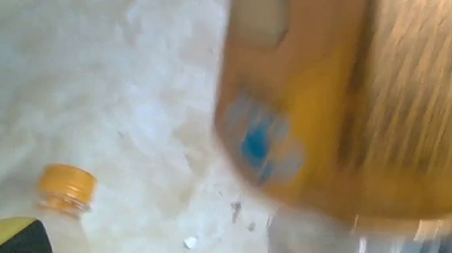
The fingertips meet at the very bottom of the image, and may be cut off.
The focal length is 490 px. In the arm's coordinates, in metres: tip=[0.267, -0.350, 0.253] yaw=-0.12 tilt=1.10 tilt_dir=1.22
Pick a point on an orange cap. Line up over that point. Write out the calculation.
Orange cap: pixel (63, 179)
Spot straight below the gripper: (290, 246)
Error right in the image ≈ -0.049 m
Error up in the image ≈ 0.074 m
Image right, in the arm's axes = (cos(yaw), sin(yaw)) = (cos(-0.12), sin(-0.12)) = (0.993, -0.120)
Image up, in the arm's axes = (-sin(yaw), cos(yaw)) = (0.120, 0.993)
Move = error right · image right + error up · image up = -0.049 · (0.993, -0.120) + 0.074 · (0.120, 0.993) = (-0.040, 0.079) m
Goal = tip + move = (0.267, -0.350) + (-0.040, 0.079) = (0.227, -0.271) m
Distance to move = √((-0.040)² + 0.079²) = 0.089 m
Already lined up (within 0.02 m)? 0.089 ≥ 0.02, so no
